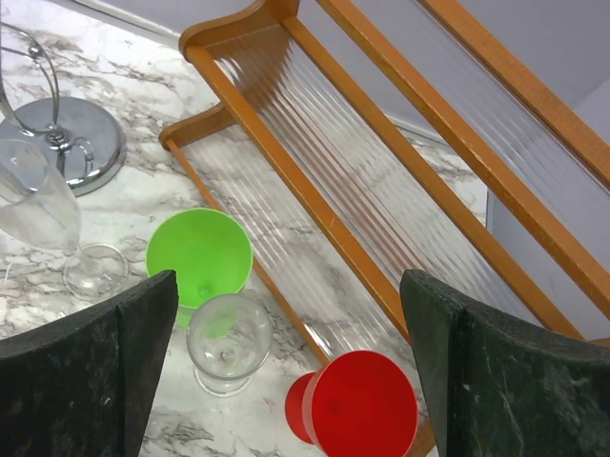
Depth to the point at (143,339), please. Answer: About 5 in from the camera.
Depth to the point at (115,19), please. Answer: About 23 in from the camera.
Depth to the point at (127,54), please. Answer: About 22 in from the camera.
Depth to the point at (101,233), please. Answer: About 18 in from the camera.
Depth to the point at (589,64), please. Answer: About 19 in from the camera.
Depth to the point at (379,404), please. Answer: About 12 in from the camera.
